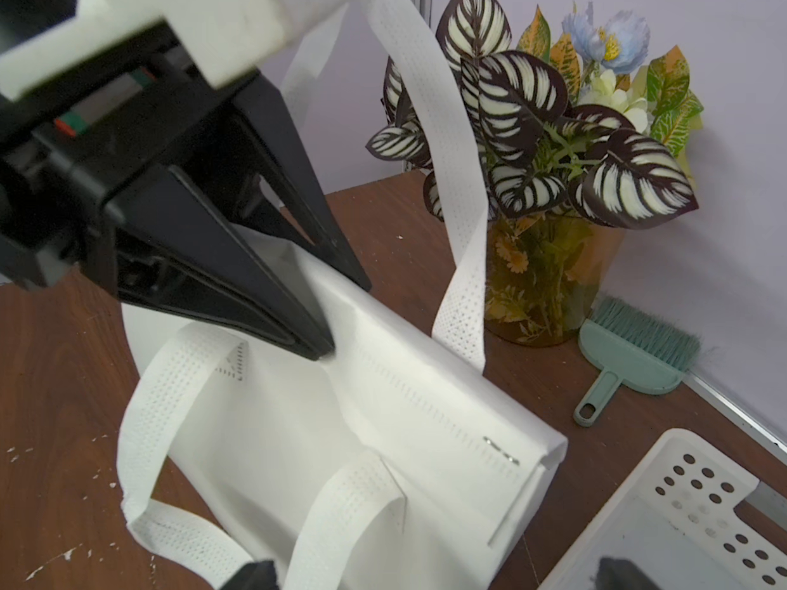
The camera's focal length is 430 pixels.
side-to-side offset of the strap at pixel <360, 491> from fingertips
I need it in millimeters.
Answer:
23 mm to the left
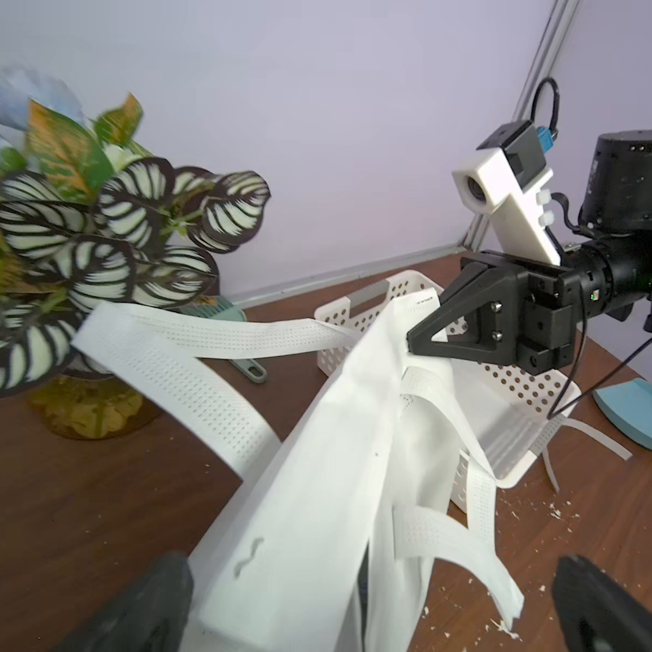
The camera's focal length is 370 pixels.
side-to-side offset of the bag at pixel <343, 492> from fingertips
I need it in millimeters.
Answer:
10 mm to the left
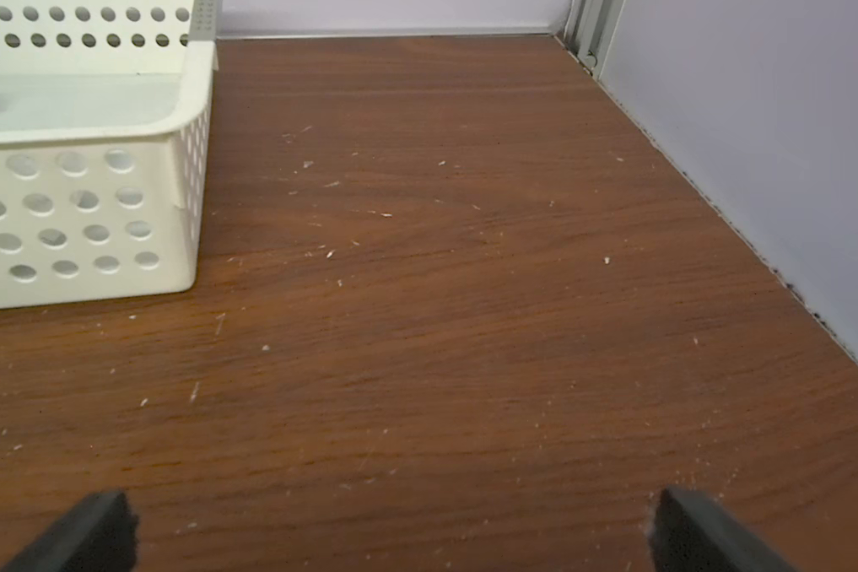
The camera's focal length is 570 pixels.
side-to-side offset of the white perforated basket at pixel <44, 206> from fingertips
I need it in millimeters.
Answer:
120 mm to the left
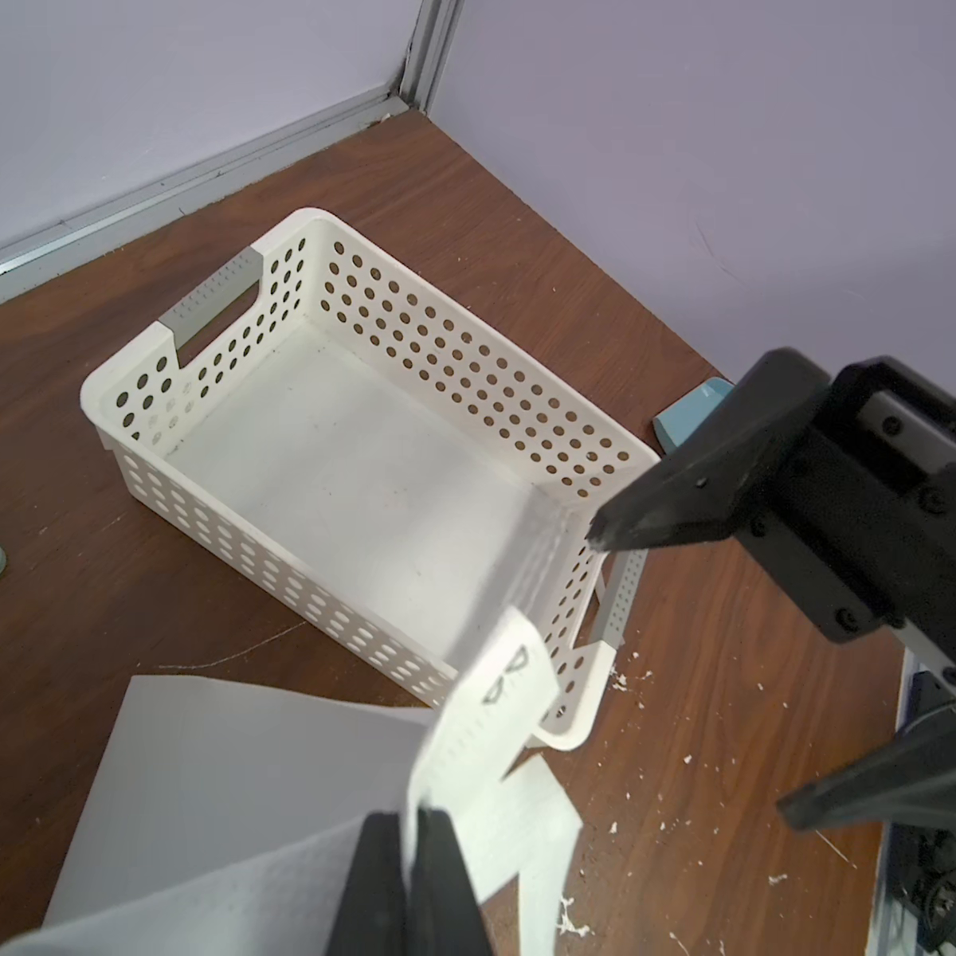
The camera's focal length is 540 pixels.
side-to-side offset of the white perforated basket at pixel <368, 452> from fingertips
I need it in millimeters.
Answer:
29 mm to the left
